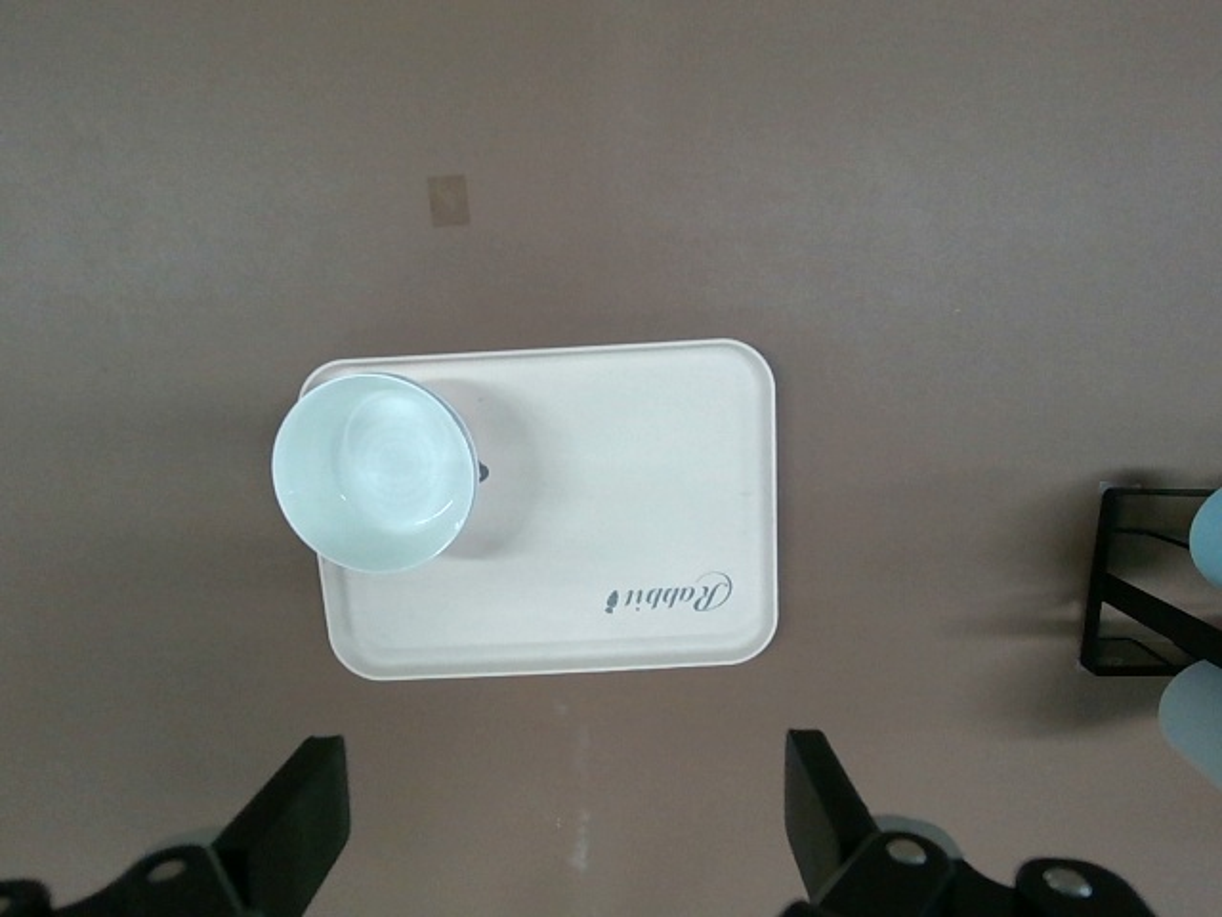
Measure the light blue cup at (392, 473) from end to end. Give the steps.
Actual span ≈ 11.9 cm
Endpoints: (273, 473), (478, 473)
Span in the image = 478 − 273 = 205 px
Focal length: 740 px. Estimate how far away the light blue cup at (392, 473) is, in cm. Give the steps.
Distance from the camera = focal length × actual span / span in the image = 740 × 11.9 / 205 = 43.0 cm
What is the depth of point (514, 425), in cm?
48.8
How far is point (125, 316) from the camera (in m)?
0.476
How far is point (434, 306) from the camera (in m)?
0.474
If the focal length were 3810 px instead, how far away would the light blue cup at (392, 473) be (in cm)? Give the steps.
Distance from the camera = focal length × actual span / span in the image = 3810 × 11.9 / 205 = 221.2 cm
